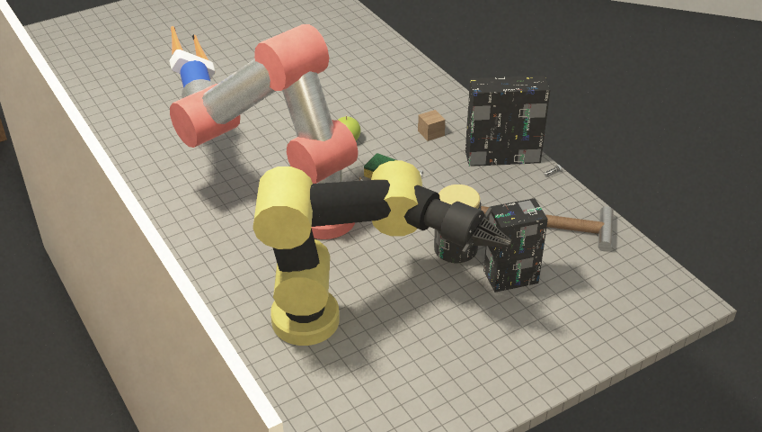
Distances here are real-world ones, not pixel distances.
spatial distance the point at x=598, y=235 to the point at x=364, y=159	1.8 ft
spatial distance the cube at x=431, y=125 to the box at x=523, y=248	1.7 ft
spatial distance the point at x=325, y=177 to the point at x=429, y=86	2.0 ft
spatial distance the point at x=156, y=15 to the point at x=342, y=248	3.6 ft
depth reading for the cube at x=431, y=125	7.3 ft
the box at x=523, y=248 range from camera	6.0 ft
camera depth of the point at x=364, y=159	7.2 ft
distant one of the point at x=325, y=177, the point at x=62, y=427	the point at x=62, y=427
